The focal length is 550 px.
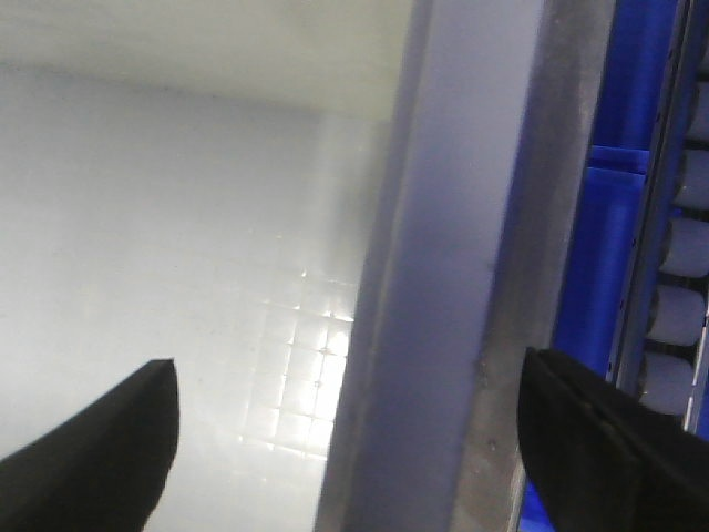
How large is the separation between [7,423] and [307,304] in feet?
0.61

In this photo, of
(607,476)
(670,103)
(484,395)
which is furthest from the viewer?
(670,103)

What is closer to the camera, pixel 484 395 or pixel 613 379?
pixel 484 395

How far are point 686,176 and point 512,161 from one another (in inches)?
9.19

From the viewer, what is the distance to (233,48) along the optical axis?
0.23 m

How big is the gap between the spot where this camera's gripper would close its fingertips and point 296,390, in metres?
0.17

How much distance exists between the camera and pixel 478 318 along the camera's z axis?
3.41 inches

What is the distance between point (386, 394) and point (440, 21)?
0.06 meters

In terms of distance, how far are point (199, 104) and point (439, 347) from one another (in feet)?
0.87

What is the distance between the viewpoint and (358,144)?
0.29 metres

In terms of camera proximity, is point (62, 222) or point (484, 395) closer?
point (484, 395)

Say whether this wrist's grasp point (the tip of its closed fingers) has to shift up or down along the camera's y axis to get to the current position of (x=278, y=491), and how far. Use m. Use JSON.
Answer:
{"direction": "down", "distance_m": 0.096}

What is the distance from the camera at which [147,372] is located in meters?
0.11

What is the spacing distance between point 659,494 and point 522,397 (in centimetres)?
4.5

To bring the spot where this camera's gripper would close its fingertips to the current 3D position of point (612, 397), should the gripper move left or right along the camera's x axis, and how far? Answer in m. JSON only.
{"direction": "right", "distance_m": 0.045}

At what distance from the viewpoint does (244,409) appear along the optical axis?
11.40 inches

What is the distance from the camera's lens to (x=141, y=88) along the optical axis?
31.7 centimetres

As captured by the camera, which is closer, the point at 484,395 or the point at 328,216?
the point at 484,395

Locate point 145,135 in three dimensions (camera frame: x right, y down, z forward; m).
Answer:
(-0.120, -0.064, 0.318)

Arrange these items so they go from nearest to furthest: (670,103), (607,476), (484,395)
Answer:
(607,476) → (484,395) → (670,103)

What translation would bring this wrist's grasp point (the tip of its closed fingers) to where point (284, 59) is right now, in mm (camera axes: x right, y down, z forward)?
(-29, -107, 104)

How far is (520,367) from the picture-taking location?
123mm

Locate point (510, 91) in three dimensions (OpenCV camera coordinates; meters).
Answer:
(0.025, -0.026, 0.091)

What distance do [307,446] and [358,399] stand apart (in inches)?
8.43

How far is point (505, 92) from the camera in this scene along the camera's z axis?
0.09 metres

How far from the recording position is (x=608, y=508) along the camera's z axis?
8.7cm

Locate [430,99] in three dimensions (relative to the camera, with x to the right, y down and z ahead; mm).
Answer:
(12, -24, 88)
